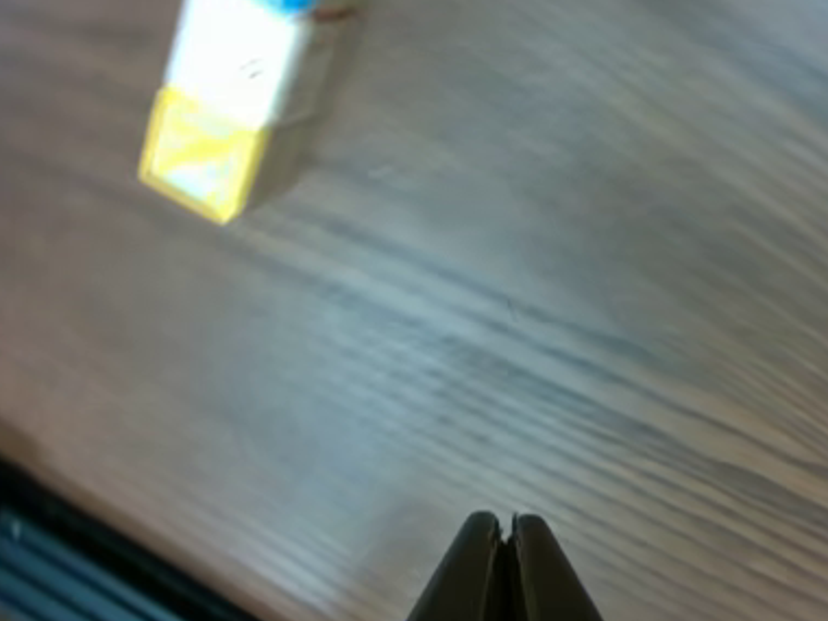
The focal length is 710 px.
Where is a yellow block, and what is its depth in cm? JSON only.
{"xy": [199, 162], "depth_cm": 19.4}
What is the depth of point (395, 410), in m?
0.247
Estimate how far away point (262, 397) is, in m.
0.259
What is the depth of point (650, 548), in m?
0.244
